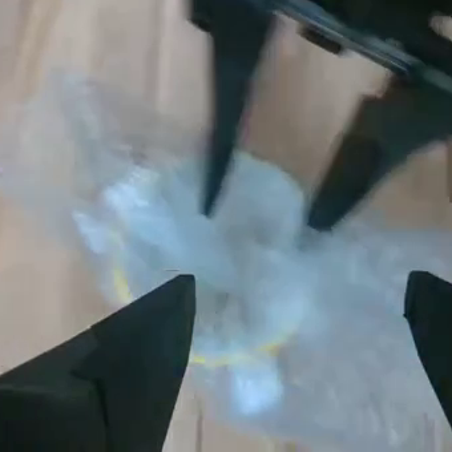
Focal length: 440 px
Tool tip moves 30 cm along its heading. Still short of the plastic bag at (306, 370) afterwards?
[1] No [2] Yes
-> [1]
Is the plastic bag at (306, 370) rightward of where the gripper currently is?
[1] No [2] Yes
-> [2]
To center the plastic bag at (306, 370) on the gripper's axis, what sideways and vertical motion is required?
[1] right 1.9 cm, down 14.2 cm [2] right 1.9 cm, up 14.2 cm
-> [1]
